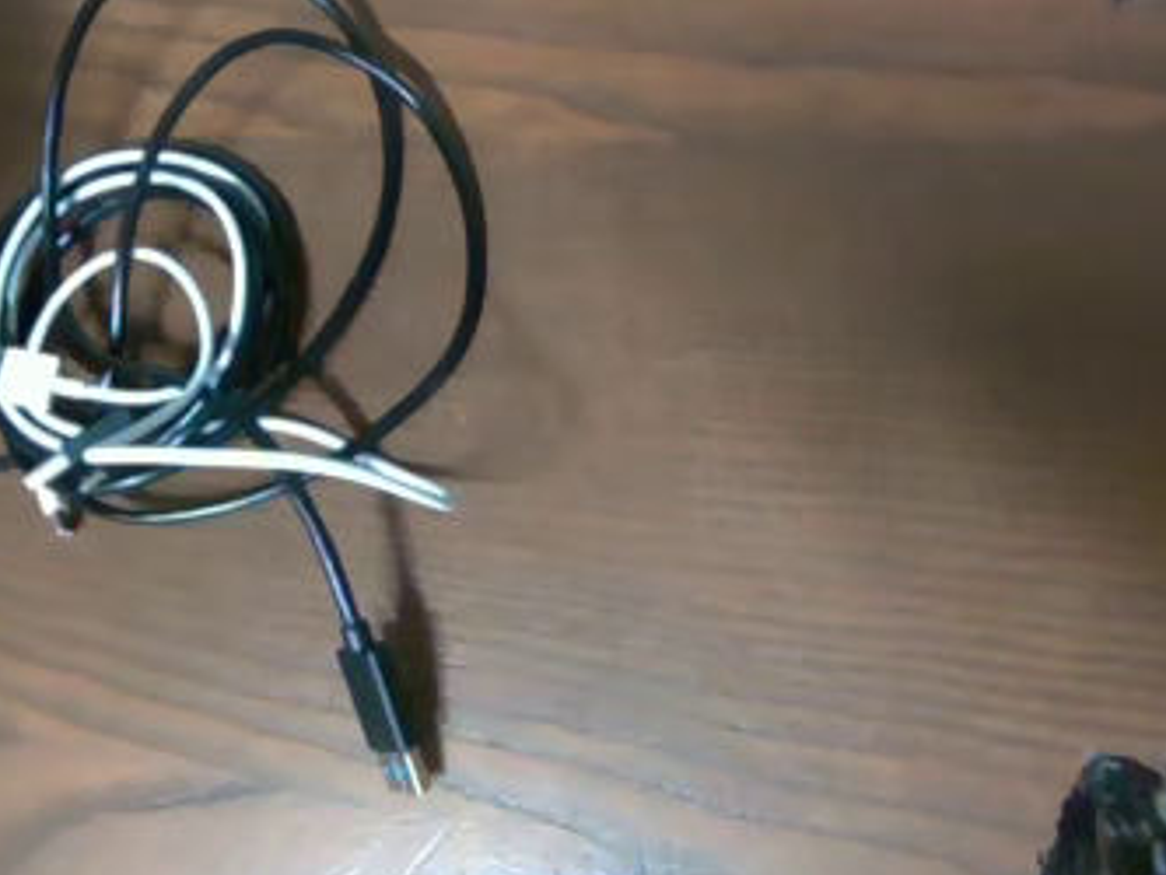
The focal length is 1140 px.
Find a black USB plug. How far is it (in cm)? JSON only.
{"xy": [369, 666], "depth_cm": 27.9}
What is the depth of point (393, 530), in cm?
29.8
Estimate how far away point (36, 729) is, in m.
0.32
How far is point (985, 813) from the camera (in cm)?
24.9
